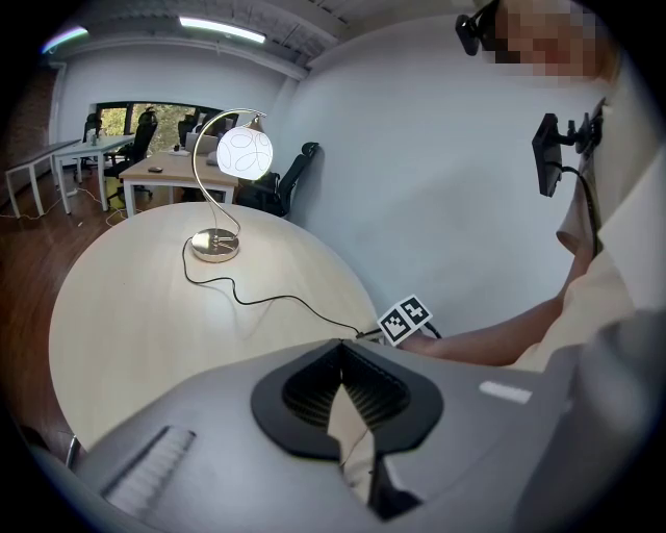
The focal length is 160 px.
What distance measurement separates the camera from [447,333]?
25.28 inches

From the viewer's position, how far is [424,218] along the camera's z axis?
731mm

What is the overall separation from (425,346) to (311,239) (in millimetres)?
627

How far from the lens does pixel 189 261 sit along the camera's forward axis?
1.140ft

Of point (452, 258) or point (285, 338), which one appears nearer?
point (285, 338)

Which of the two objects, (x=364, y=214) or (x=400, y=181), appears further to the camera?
(x=364, y=214)

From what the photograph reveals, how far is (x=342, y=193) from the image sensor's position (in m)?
1.16

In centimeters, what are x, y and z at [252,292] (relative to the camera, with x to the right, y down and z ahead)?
(-22.2, 6.9, 38.9)

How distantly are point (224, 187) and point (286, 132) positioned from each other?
204.6 centimetres

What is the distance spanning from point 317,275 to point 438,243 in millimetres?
598

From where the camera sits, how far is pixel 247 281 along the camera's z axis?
0.40 meters

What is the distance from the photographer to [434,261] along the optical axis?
0.70 meters

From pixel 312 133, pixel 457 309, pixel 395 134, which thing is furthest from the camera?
pixel 312 133

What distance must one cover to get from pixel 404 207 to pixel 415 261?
12.15 inches

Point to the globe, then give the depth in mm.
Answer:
[245,152], 260 mm

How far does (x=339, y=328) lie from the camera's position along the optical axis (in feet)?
1.41

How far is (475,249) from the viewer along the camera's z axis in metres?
0.56

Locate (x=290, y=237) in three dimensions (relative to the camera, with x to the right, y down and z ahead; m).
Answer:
(-0.196, -0.126, 0.675)
